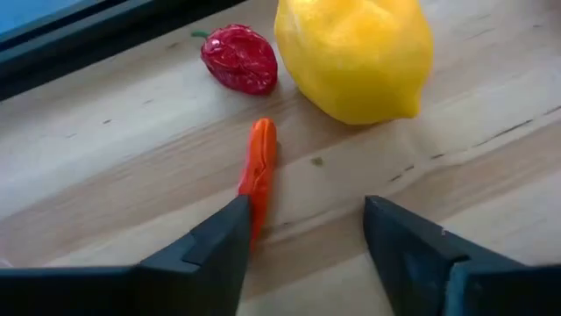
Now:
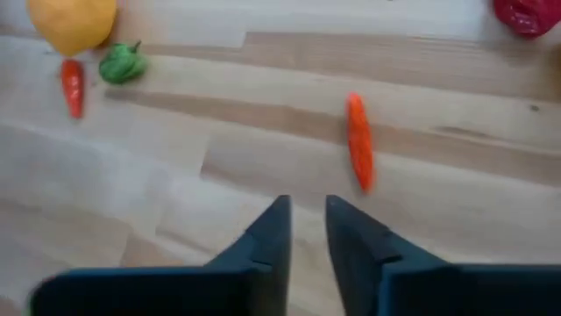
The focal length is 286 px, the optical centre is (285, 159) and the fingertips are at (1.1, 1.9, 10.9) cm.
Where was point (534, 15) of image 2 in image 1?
[250, 72]
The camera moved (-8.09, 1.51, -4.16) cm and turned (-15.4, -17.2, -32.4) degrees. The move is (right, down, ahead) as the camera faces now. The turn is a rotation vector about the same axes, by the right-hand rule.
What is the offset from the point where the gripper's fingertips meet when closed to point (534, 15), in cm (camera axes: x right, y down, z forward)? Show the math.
In image 1: (250, 72)
Lens distortion: small
Without the rotation = (250, 72) rotated by (15.4, 17.2, 32.4) degrees = (419, -4)
Disparity in x = 419 - 534 = -115 px
Pixels from centre = 419 - 285 = 134 px
Depth = (focal length * move right - pixels from centre * move ahead) / disparity = (286 * (-8.09) - 134 * (-4.16)) / (-115) = (-2313.74 - (-557.44)) / (-115) = -1756.3 / (-115) = 15.3 cm
Right of the camera ≈ 13.5 cm
Down from the camera ≈ -7.8 cm
Offset = (right, down, depth) - fingertips = (13.5, -7.8, 15.3) - (1.1, 1.9, 10.9) = (12.4, -9.7, 4.4) cm
Would closing now pinch that exact spot? no
